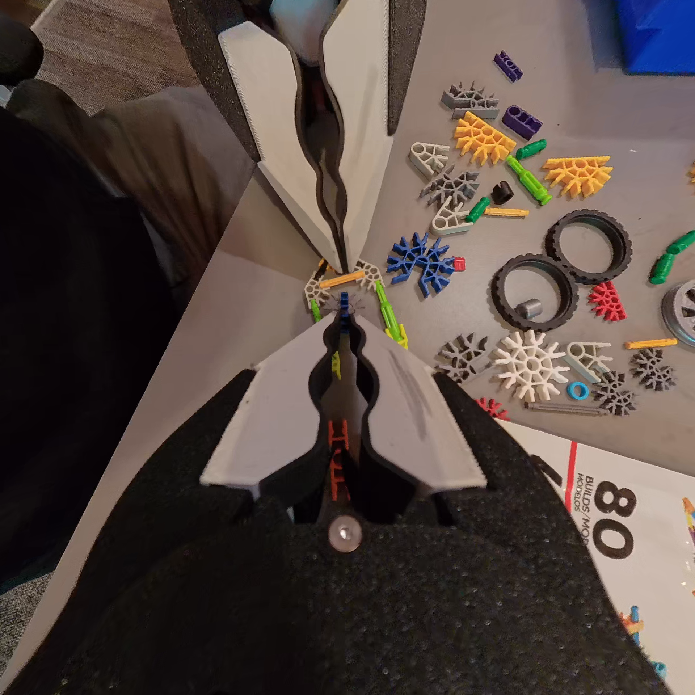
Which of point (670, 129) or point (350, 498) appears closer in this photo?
point (350, 498)

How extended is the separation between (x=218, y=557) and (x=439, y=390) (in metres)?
0.067

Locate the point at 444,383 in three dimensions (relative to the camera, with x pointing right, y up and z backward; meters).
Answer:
(0.030, -0.011, -0.091)

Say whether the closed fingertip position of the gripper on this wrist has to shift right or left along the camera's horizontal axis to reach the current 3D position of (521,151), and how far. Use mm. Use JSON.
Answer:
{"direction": "right", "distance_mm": 106}

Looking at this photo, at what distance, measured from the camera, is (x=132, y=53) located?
1.095 m

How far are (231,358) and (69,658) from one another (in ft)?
0.421

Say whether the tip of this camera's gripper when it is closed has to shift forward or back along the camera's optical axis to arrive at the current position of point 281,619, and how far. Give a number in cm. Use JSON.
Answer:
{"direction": "back", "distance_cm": 11.1}

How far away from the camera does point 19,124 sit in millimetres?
187

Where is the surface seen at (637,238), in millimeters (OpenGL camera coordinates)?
(172, 65, -172)

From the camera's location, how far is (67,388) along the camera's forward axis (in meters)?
0.160

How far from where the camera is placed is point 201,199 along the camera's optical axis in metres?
0.301

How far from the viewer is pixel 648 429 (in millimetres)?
152

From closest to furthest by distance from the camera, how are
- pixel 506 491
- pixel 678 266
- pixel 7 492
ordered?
pixel 506 491
pixel 7 492
pixel 678 266

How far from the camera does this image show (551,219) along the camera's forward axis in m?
0.175

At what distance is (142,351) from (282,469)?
19.3 cm

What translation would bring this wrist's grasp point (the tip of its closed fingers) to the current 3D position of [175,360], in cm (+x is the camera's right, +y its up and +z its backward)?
(-9.6, -2.2, -0.9)

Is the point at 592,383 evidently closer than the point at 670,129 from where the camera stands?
Yes

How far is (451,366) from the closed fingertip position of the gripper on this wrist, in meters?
0.059

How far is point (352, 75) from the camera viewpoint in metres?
0.113

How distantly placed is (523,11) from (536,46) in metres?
0.032

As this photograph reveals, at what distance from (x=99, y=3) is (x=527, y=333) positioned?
1.981 meters

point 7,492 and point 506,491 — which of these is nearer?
point 506,491

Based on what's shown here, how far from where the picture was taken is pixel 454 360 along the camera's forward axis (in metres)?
0.156

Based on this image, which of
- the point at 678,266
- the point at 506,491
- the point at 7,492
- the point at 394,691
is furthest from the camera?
the point at 678,266

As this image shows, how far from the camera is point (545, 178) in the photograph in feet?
0.590

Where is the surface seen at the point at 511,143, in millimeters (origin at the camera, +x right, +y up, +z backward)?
(101, 125, -179)

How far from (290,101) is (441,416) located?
0.133 m
